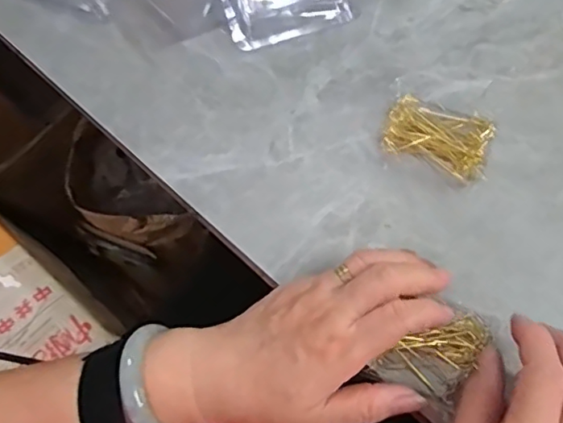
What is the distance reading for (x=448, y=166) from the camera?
0.34 m

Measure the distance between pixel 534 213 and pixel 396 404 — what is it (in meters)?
0.15

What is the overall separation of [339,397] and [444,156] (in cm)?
16.6

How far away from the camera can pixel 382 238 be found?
346 millimetres

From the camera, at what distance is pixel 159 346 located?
12.69 inches

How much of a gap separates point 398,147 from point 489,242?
3.43 inches

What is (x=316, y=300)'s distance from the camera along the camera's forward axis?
30.1 cm

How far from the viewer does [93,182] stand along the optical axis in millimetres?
784

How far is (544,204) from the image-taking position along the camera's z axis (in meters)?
0.33

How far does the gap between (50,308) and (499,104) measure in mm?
537

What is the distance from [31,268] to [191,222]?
176 millimetres

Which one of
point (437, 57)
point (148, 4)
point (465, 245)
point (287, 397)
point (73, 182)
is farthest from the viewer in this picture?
point (73, 182)

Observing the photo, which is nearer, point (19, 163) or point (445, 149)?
point (445, 149)

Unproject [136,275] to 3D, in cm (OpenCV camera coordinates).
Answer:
(-18.8, 8.7, 80.5)

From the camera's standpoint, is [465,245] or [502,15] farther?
[502,15]

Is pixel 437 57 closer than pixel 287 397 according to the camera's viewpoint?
No

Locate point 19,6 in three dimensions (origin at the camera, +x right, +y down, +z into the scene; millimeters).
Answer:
(-188, -154, 451)

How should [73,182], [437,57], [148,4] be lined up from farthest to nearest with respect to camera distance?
[73,182] → [148,4] → [437,57]

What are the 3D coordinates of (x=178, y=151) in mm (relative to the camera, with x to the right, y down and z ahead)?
(-66, -41, 391)

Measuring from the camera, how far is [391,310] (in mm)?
283

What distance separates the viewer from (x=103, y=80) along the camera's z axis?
42.6cm

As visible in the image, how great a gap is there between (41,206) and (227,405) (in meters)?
0.70

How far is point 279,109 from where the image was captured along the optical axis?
0.39 meters
